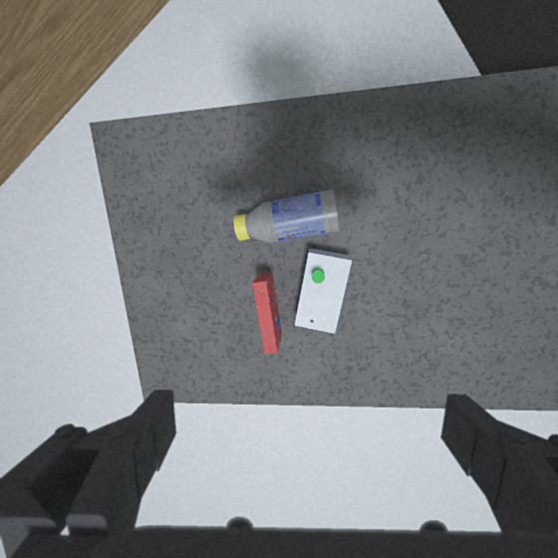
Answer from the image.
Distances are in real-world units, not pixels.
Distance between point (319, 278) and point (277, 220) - 8.0 cm
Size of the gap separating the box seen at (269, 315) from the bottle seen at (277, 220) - 4.0 cm
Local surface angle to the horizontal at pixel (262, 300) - 1 degree
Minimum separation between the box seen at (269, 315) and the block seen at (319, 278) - 2.3 cm
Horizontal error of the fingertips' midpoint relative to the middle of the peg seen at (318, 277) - 0.7 cm
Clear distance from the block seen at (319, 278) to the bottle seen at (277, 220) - 1.7 cm
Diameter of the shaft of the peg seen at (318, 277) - 1.6 cm
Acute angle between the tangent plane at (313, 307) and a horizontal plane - 0 degrees
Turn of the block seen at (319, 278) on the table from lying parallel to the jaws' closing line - 81 degrees
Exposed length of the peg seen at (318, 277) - 1.3 cm
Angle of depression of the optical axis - 75 degrees
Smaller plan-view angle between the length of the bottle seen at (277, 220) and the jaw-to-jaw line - 11 degrees
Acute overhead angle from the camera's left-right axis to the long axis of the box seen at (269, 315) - 82 degrees
